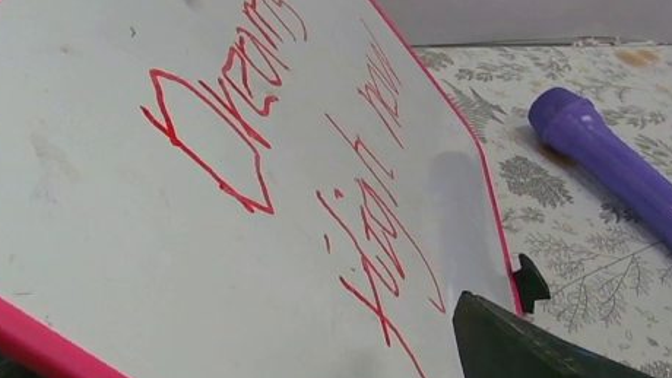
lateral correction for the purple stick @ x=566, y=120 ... 22.2 centimeters to the right
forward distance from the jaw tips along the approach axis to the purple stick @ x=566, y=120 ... 29.0 centimeters
